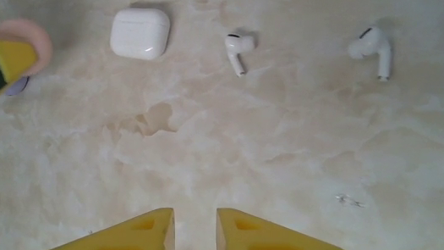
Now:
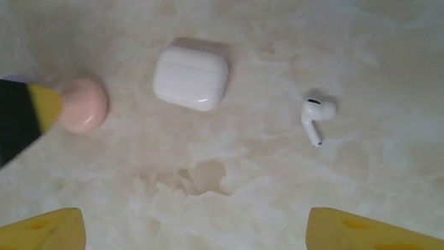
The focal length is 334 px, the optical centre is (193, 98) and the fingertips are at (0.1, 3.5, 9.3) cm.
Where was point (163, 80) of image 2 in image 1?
[117, 36]
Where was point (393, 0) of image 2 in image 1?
out of view
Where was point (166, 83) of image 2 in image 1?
[119, 39]
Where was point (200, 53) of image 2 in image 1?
[146, 10]
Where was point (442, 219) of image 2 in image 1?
[346, 127]
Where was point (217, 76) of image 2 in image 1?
[159, 27]
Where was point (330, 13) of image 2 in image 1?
out of view
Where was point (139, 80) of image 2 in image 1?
[105, 44]
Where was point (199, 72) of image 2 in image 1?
[144, 25]
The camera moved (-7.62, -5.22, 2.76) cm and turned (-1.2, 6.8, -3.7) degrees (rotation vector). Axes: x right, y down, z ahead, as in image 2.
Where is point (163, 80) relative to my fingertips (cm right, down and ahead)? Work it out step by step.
Same point in image 1: (117, 36)
Lens distortion: small
Corrected for the turn = (117, 36) rotated by (1.2, -6.8, 3.7) degrees = (78, 20)
Parallax in x = 78 - 163 = -85 px
Pixels from centre = 78 - 193 = -115 px
Depth = (focal length * move right - pixels from centre * move ahead) / parallax = (334 * (-7.62) - (-115) * 2.76) / (-85) = (-2545.08 - (-317.4)) / (-85) = -2227.68 / (-85) = 26.2 cm
Right of the camera = (x - centre x) * depth / focal length = (163 - 193) * 26.2 / 334 = -2.4 cm
Down from the camera = (y - centre y) * depth / focal length = (80 - 98) * 26.2 / 334 = -1.4 cm
From the fingertips = (right, down, depth) - fingertips = (-2.4, -1.4, 26.2) - (0.1, 3.5, 9.3) = (-2.5, -4.9, 16.9) cm
If I closed now, would that point be between the fingertips? no
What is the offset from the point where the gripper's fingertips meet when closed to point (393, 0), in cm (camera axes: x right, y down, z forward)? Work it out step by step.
Same point in image 1: out of view, so can't triangulate
Depth: about 22.0 cm
Right of the camera = (x - centre x) * depth / focal length = (393 - 193) * 22.0 / 334 = 13.2 cm
Down from the camera = (y - centre y) * depth / focal length = (0 - 98) * 22.0 / 334 = -6.5 cm
From the fingertips = (right, down, depth) - fingertips = (13.2, -6.5, 22.0) - (0.1, 3.5, 9.3) = (13.1, -10.0, 12.7) cm
If I closed now, would that point be between the fingertips? no
